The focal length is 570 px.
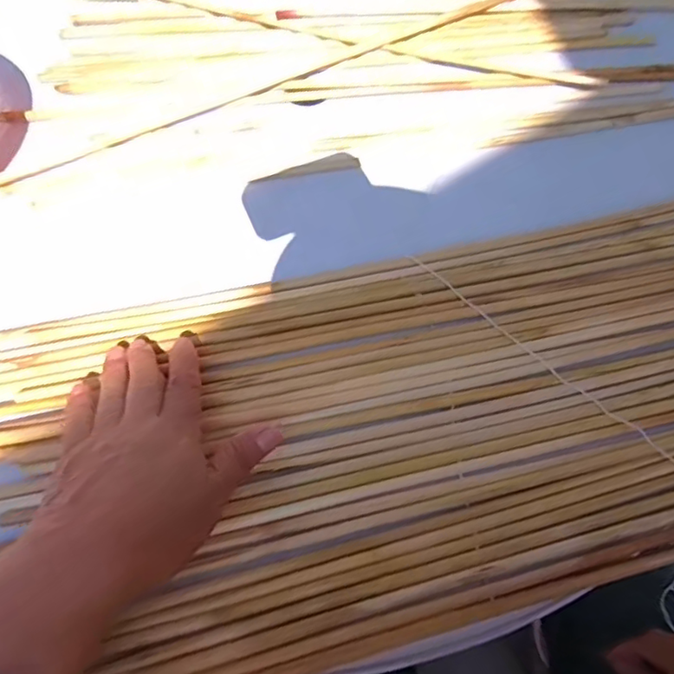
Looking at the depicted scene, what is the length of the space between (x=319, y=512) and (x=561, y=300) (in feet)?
0.728

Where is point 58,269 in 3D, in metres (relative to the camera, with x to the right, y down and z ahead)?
(-0.199, -0.051, 0.438)

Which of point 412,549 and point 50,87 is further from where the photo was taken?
point 50,87

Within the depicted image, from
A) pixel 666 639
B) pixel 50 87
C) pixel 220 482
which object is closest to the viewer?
pixel 220 482

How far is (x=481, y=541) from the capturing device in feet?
1.063

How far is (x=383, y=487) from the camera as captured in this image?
34.9cm

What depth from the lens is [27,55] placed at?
1.792 feet

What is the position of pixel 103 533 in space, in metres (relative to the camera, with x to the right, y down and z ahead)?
(-0.095, 0.080, 0.258)

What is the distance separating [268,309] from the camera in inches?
15.96

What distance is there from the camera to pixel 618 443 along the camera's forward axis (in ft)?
1.120

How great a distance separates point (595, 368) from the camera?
0.367 metres

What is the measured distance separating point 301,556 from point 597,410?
20.0 cm

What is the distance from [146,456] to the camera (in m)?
0.288

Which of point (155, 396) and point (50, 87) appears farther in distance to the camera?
point (50, 87)

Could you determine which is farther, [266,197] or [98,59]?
[98,59]

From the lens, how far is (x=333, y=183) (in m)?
0.472

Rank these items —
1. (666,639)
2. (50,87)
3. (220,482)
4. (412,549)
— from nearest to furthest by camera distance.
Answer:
(220,482)
(412,549)
(666,639)
(50,87)

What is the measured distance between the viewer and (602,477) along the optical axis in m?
0.335

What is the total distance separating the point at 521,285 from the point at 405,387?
119mm

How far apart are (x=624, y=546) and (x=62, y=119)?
53.6 cm

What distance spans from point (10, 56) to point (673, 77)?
63.4 cm

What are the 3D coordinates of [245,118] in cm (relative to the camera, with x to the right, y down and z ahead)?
(-7.8, -19.5, 50.1)

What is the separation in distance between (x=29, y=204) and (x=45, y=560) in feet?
1.032
